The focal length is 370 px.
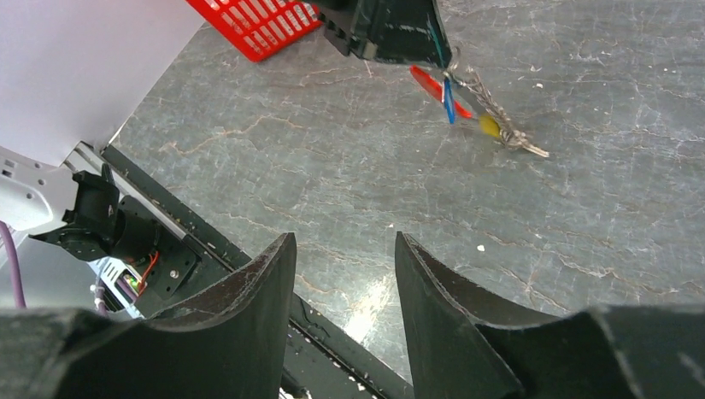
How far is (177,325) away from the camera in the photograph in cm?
6.4

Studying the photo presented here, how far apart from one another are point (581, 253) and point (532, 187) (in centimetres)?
7.8

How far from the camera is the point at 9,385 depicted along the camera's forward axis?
0.098ft

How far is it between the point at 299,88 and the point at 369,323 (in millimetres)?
348

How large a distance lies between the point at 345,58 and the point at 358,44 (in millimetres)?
331

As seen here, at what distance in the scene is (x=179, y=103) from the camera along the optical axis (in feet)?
2.058

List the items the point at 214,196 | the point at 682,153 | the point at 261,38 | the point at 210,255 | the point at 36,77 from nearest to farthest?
1. the point at 682,153
2. the point at 210,255
3. the point at 214,196
4. the point at 261,38
5. the point at 36,77

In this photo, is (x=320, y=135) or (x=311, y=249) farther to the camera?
(x=320, y=135)

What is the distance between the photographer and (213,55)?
64.3cm

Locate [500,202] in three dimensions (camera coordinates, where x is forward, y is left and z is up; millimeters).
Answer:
(386, -155, -3)

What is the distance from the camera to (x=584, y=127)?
15.16 inches

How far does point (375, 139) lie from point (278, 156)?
0.457 ft

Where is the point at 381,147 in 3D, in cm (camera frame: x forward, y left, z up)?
(45.8, -3.6, 6.5)

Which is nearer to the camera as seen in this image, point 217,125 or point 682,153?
point 682,153

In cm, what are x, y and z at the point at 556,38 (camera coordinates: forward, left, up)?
(43.5, -24.2, 19.1)

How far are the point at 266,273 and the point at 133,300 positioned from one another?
50.0 centimetres

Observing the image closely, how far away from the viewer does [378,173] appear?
44.6cm

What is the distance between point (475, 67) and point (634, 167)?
0.206m

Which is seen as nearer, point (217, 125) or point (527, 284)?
point (527, 284)

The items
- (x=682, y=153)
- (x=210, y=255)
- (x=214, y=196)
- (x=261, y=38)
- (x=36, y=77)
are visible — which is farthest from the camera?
(x=36, y=77)

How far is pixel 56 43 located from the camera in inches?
23.34

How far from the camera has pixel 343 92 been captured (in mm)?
513

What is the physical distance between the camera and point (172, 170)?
0.570 metres
